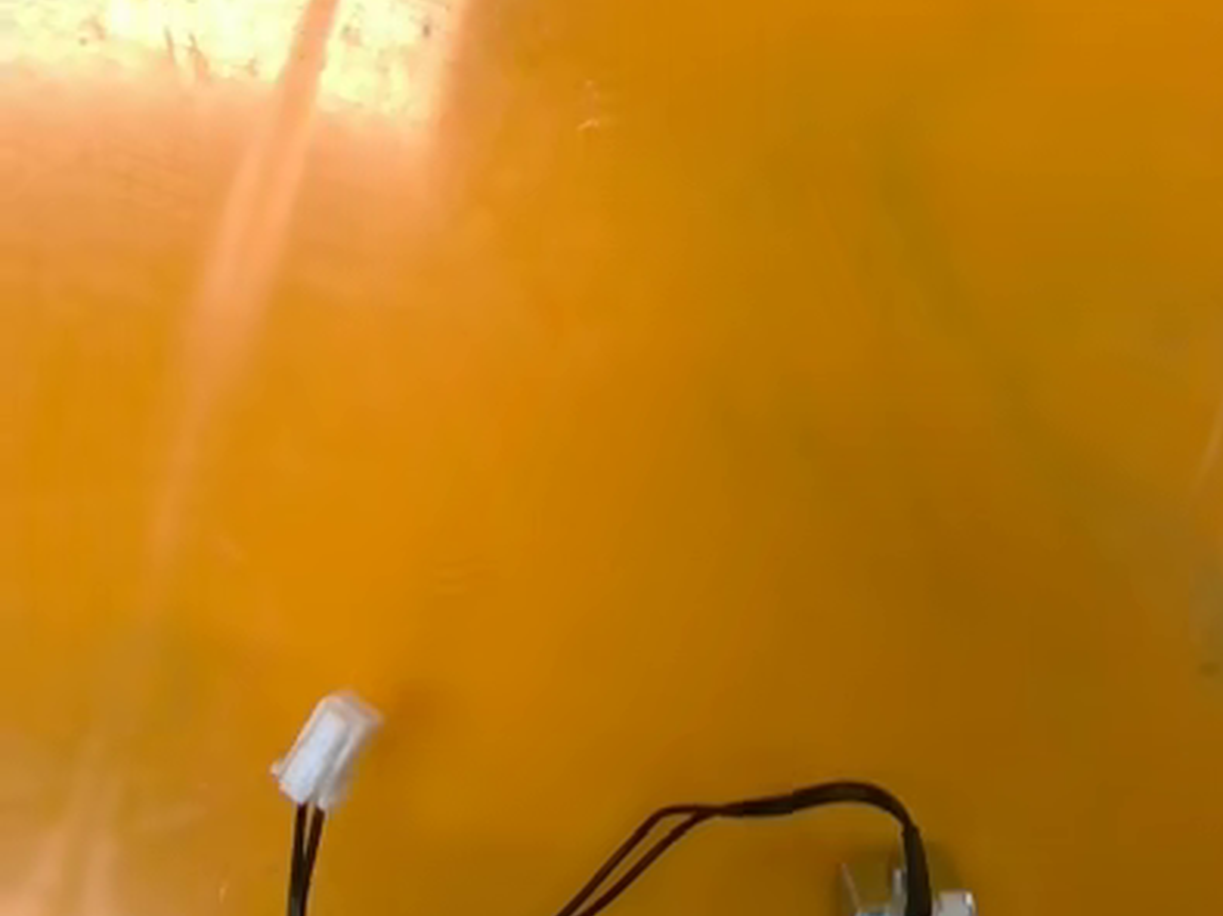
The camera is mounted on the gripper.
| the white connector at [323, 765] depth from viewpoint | 11.0 cm. |
